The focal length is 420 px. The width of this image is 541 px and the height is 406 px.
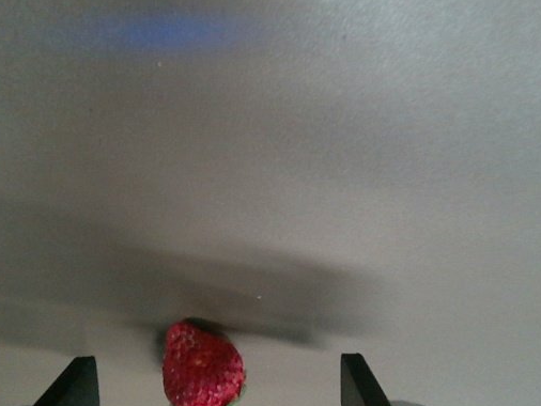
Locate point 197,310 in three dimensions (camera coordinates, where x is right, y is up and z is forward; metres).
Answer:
(-0.028, -0.041, 0.157)

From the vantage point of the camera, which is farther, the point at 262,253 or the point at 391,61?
the point at 262,253

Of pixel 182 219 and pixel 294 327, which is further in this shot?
pixel 294 327

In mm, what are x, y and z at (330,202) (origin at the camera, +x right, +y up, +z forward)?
(20, 0, 141)

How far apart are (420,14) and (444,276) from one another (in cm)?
9.3

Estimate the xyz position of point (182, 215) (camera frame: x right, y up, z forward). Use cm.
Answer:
(-3.0, -0.4, 13.8)

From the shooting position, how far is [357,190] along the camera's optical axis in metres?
0.140

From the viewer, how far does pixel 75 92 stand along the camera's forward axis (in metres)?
0.118

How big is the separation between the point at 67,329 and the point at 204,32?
12.1 cm

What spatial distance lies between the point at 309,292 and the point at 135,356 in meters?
0.076

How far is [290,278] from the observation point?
0.502 ft

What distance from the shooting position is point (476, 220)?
0.149 metres

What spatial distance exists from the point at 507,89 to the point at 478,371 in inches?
4.78

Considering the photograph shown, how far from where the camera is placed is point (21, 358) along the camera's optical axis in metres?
0.158

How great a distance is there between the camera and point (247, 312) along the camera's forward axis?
6.24 inches

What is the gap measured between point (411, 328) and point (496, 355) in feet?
0.142

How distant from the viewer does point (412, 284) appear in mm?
159

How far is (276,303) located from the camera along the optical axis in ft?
0.517

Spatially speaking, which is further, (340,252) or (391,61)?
(340,252)

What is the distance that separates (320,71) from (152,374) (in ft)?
0.445

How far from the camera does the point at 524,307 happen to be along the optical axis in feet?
0.552
